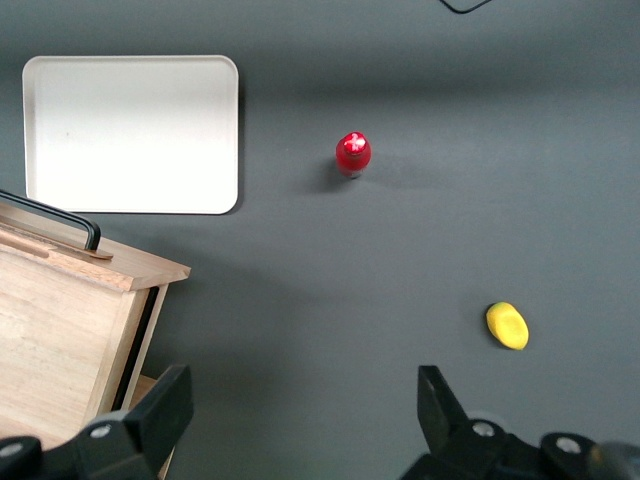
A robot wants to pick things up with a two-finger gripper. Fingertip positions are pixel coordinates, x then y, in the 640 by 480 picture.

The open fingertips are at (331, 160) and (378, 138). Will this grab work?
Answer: Yes

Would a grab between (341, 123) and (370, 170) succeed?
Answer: Yes

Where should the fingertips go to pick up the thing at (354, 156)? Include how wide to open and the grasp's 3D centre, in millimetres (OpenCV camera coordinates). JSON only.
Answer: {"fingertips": [[332, 148], [375, 154]], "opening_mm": 59, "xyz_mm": [40, -121, 527]}

